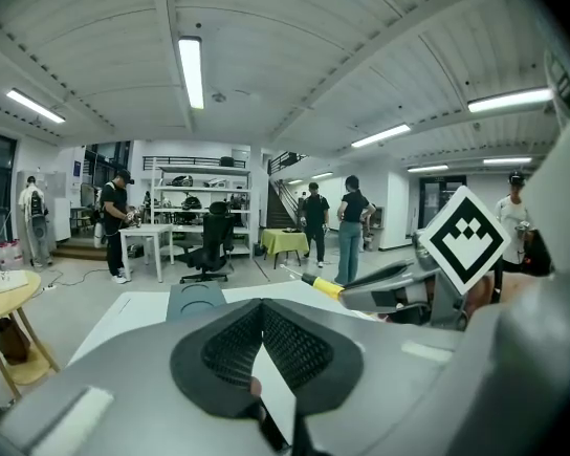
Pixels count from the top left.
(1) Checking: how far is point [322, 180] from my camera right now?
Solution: 6.27 metres.
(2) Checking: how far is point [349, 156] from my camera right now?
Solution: 4.53 metres.
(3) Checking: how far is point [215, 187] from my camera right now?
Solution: 2.83 metres.
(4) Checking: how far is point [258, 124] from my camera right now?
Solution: 2.97 metres.
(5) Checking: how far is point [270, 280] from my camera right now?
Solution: 2.39 metres.
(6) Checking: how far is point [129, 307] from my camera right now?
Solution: 0.32 metres.
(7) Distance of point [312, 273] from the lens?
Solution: 2.80 metres.
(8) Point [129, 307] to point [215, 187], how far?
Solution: 2.87 metres.
